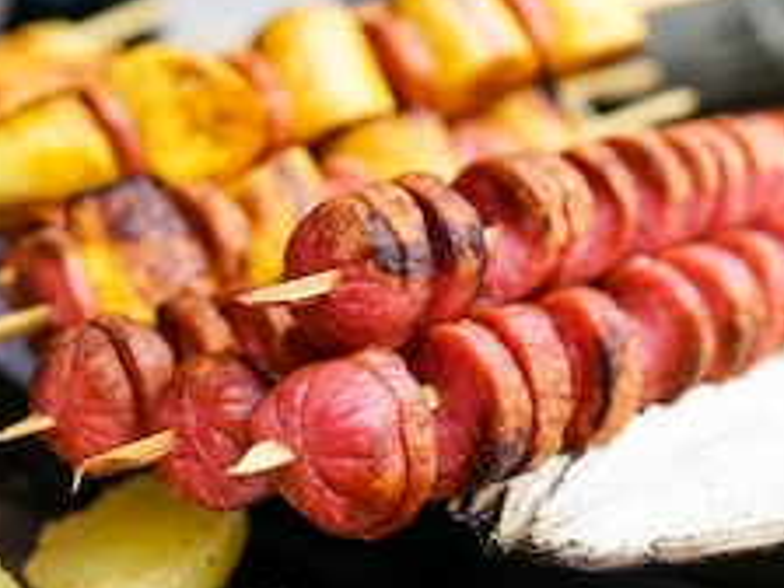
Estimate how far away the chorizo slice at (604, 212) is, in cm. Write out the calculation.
Edge pixels: (600, 140), (596, 279)
Real size ≈ 3.2 cm
Size in the image = sqrt((600 - 596)^2 + (279 - 140)^2) = 139 px
Focal length ≈ 2500 px
Depth = focal length * real size / size in the image = 2500 * 3.2 / 139 = 57.6 cm
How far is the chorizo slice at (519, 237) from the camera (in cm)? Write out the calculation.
Edge pixels: (519, 151), (519, 301)
Real size ≈ 3.3 cm
Size in the image = 301 - 151 = 150 px
Depth = focal length * real size / size in the image = 2500 * 3.3 / 150 = 55.0 cm
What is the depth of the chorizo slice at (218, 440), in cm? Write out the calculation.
Edge pixels: (215, 354), (215, 511)
Real size ≈ 3.2 cm
Size in the image = 511 - 354 = 157 px
Depth = focal length * real size / size in the image = 2500 * 3.2 / 157 = 51.0 cm
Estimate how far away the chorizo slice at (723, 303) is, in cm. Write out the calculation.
Edge pixels: (694, 243), (733, 376)
Real size ≈ 3.2 cm
Size in the image = sqrt((733 - 694)^2 + (376 - 243)^2) = 139 px
Depth = focal length * real size / size in the image = 2500 * 3.2 / 139 = 57.6 cm
